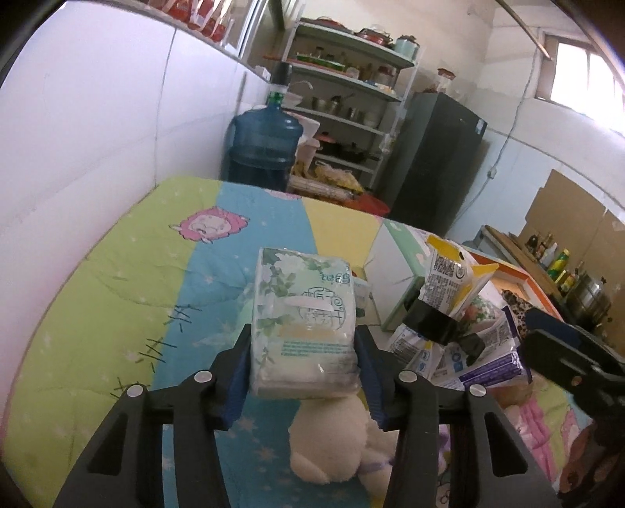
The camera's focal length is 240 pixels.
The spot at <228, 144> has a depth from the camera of 76.6 cm.
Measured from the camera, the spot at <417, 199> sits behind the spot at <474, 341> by 171.4 cm.
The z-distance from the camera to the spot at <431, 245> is 15.0 cm.
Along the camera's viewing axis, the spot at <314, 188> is 95.2 cm out.
